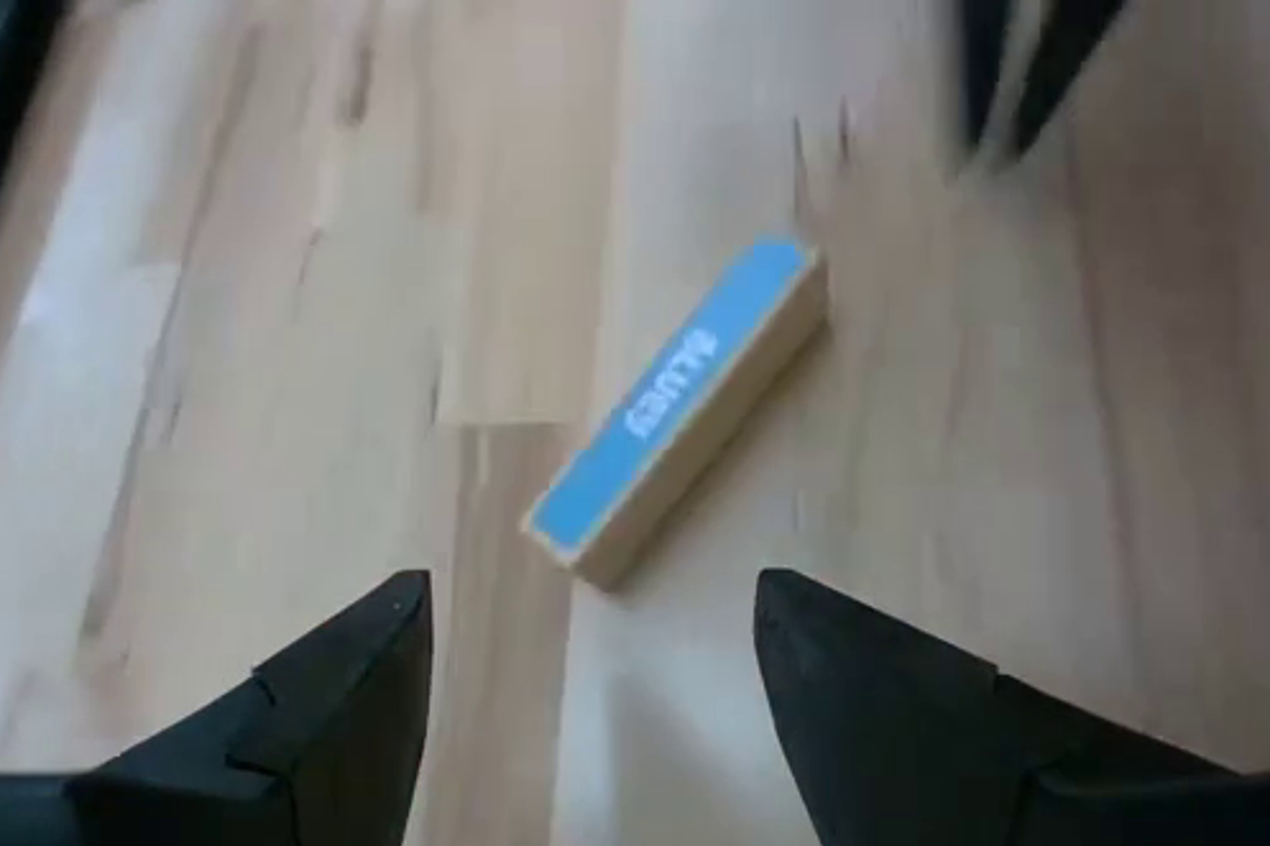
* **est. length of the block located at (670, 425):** 7.6cm
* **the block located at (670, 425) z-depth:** 15.5cm
